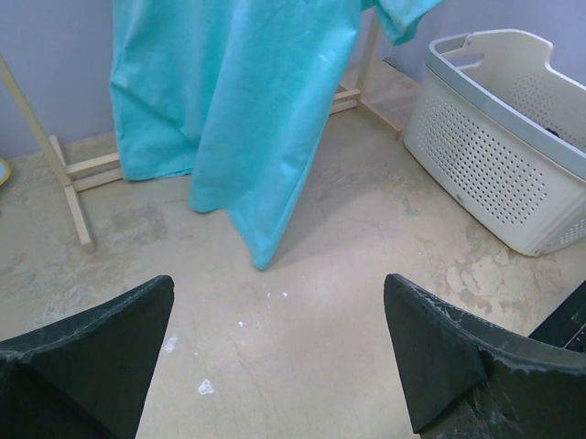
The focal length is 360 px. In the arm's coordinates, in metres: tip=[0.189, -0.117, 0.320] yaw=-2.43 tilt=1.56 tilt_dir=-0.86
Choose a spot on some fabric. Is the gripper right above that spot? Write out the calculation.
Fabric: pixel (222, 86)
Going straight down, the gripper lands at: (263, 436)
Offset right in the image: about -0.071 m
Offset up in the image: about 0.334 m
Image right, in the arm's axes = (cos(yaw), sin(yaw)) = (cos(-2.43), sin(-2.43)) = (-0.757, -0.653)
Image up, in the arm's axes = (-sin(yaw), cos(yaw)) = (0.653, -0.757)
Move = offset right * image right + offset up * image up = -0.071 * (-0.757, -0.653) + 0.334 * (0.653, -0.757) = (0.272, -0.206) m
New position = tip + move = (0.189, -0.117) + (0.272, -0.206) = (0.461, -0.323) m
Length of the move = sqrt(0.272^2 + (-0.206)^2) = 0.341 m
Lined up (within 0.02 m)? 0.341 >= 0.02, so no
